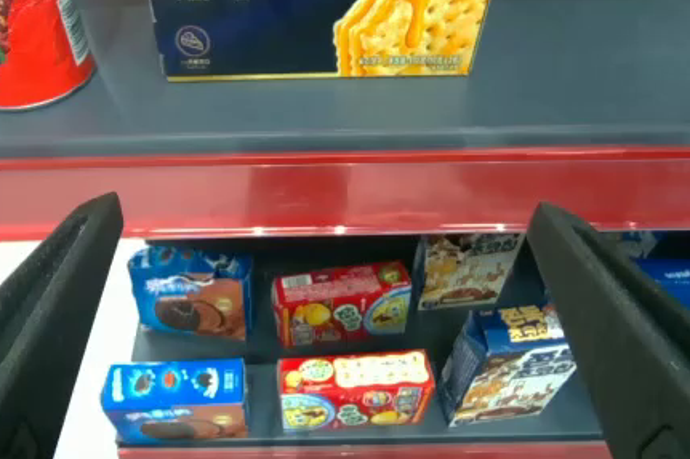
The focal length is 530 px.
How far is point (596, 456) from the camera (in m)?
0.542
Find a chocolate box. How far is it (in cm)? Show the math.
Location: (367, 389)
Endpoints: (281, 395), (433, 385)
Size in the image = √((433 − 281)² + (395 − 385)²) = 152 px
Real size ≈ 13.9 cm
Distance = focal length × real size / size in the image = 530 × 13.9 / 152 = 48.5 cm
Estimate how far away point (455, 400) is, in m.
0.507
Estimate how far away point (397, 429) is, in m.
0.528
